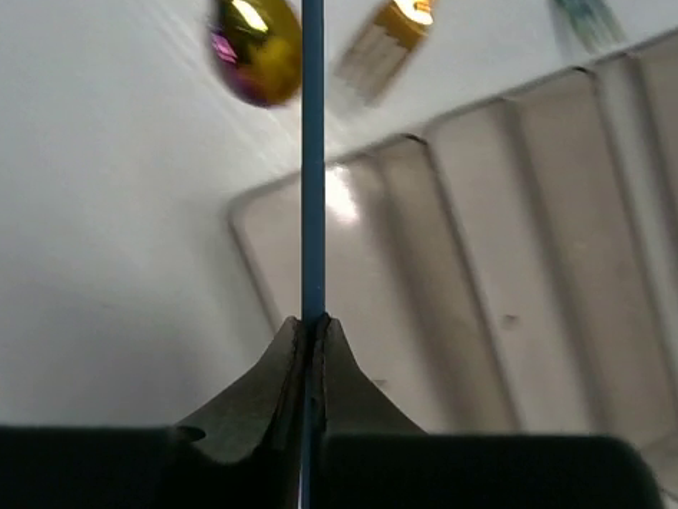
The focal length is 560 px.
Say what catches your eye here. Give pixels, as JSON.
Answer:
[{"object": "grey chopstick", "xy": [311, 131]}]

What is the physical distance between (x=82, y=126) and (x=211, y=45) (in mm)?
65

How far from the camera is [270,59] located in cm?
24.4

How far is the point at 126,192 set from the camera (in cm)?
24.3

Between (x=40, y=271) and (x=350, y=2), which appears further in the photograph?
(x=350, y=2)

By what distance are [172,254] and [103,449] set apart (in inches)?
8.89

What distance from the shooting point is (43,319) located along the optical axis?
0.24 metres

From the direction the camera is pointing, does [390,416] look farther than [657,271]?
No

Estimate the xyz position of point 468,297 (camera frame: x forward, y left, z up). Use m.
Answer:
(0.289, -0.066, -0.022)

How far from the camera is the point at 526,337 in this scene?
0.985ft

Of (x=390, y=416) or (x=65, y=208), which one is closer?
(x=390, y=416)

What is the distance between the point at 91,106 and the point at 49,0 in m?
0.04

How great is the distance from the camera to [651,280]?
12.50 inches

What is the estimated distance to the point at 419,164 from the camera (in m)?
0.28

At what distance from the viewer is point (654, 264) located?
31.7 cm

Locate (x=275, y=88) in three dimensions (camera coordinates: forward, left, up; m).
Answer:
(0.251, 0.028, 0.074)

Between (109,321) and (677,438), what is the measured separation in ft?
1.06

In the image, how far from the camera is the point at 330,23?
0.847 feet
